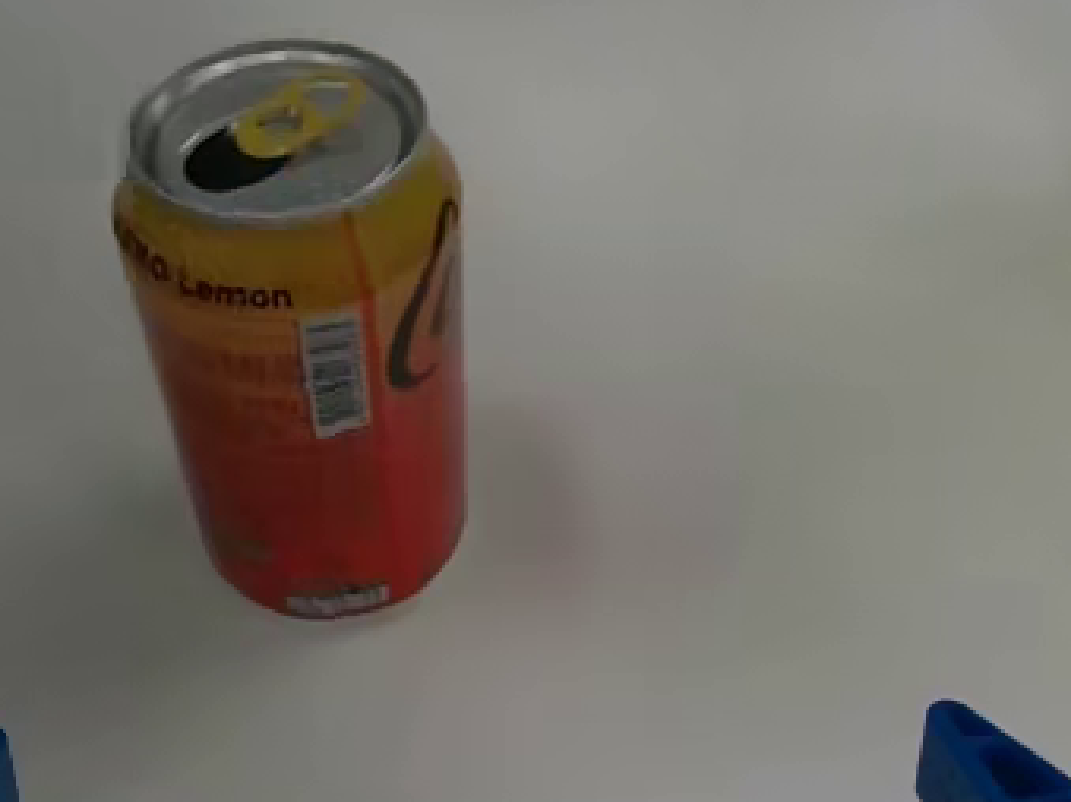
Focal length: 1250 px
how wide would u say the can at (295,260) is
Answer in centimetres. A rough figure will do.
6 cm.

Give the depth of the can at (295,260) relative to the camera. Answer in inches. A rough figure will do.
8 in.

